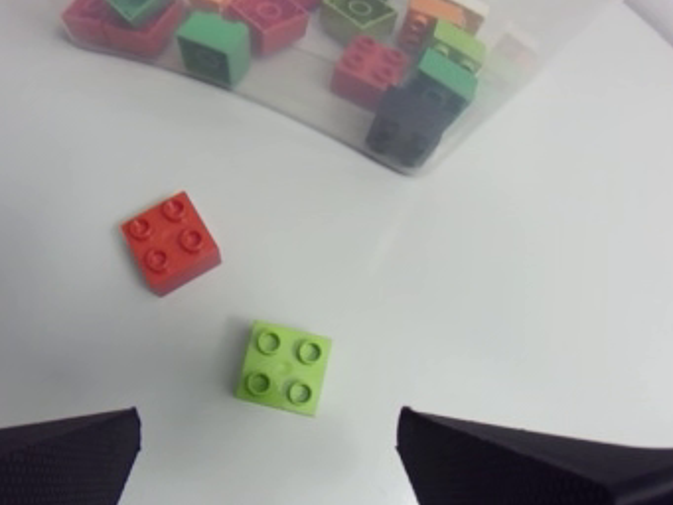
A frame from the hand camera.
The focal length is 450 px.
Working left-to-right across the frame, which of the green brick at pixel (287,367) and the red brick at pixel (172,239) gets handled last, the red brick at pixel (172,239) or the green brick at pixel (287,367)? the green brick
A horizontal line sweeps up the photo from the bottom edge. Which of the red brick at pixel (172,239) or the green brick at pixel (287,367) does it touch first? the green brick
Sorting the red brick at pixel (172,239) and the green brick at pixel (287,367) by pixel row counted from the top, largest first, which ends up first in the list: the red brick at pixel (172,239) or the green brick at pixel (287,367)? the green brick
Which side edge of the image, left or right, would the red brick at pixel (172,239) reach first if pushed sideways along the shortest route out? left
